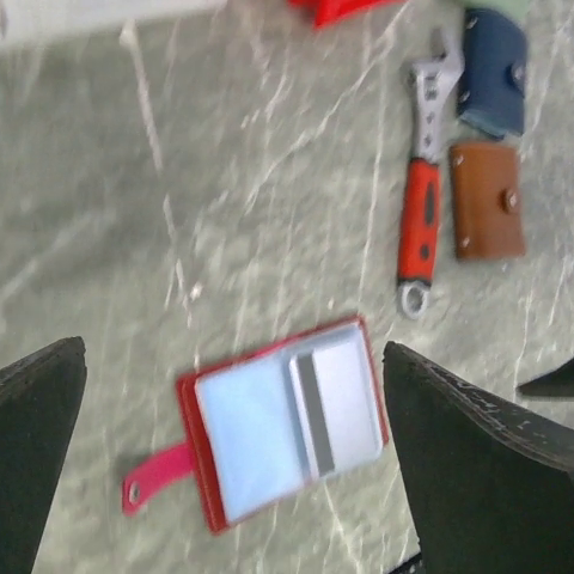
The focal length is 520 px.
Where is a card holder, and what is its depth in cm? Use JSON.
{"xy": [281, 409], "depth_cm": 34.4}
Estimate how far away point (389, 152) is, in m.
0.428
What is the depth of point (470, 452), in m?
0.089
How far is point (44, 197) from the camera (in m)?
0.285
